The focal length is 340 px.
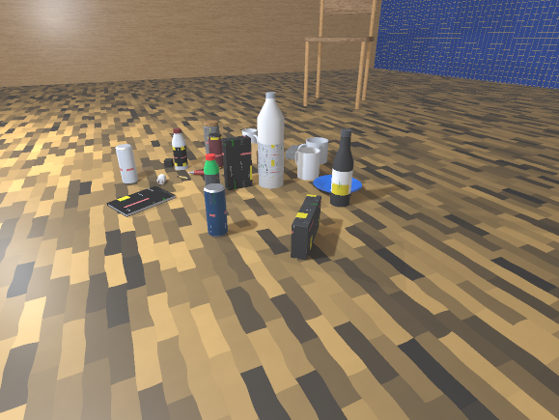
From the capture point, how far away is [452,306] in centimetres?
67.5

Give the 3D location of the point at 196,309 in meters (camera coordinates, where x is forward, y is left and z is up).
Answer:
(0.658, 0.161, -0.191)

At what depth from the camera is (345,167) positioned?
0.991 meters

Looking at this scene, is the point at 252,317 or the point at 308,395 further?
the point at 252,317

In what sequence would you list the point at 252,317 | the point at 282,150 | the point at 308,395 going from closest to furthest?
the point at 308,395
the point at 252,317
the point at 282,150

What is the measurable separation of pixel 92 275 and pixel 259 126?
0.645 meters

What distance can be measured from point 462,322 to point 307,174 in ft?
2.370

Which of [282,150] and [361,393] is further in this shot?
[282,150]

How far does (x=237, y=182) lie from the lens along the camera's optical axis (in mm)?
1157

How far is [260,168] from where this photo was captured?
1160 mm

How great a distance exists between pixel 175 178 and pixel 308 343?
86.7 cm

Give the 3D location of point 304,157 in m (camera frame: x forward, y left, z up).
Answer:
(1.208, -0.088, 0.185)

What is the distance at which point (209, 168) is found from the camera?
3.450 ft

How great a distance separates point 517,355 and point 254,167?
1.011m

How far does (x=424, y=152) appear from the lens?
60.79 inches

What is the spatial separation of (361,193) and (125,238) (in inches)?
28.86

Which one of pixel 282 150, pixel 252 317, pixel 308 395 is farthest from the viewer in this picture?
pixel 282 150

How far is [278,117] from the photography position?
107.5 cm

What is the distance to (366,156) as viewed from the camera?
1.481m

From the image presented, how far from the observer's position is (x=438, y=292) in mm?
711

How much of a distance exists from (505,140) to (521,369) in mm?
1499

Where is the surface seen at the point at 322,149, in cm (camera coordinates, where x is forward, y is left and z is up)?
(136.6, -17.3, 24.4)
